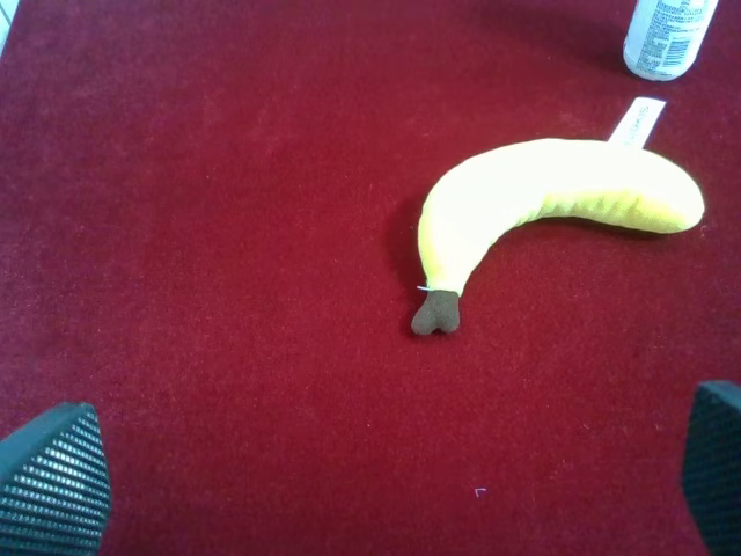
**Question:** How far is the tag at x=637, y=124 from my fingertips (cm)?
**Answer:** About 41.5 centimetres.

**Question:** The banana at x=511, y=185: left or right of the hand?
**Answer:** Right.

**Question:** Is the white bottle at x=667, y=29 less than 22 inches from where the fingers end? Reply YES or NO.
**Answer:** YES.

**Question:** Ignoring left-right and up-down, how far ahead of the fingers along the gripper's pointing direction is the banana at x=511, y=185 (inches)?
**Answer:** About 11.7 inches.

